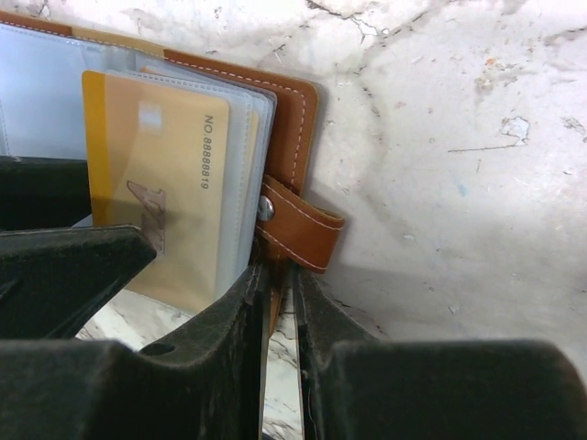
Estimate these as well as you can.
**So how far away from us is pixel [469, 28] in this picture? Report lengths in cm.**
10

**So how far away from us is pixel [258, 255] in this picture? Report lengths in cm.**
15

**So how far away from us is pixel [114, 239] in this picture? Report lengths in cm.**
12

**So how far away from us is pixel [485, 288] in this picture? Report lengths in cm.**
12

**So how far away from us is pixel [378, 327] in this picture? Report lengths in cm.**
15

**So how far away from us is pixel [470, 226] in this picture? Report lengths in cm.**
12

